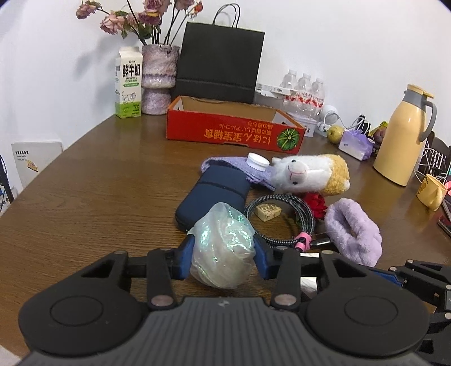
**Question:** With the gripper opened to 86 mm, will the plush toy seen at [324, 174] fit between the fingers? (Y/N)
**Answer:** Y

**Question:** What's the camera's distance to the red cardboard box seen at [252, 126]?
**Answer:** Approx. 459 mm

